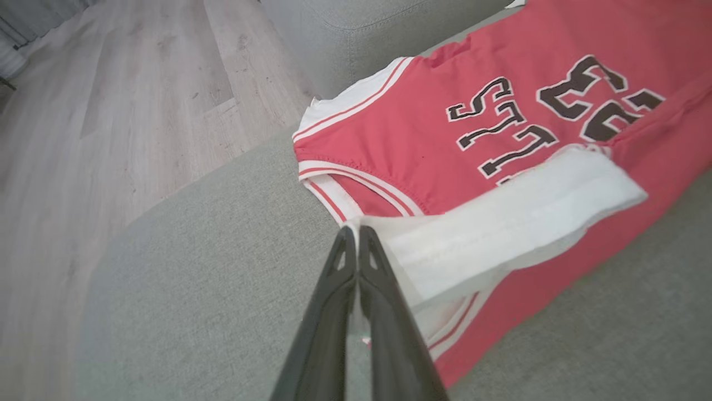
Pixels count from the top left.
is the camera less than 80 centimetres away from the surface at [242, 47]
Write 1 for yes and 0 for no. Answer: 0
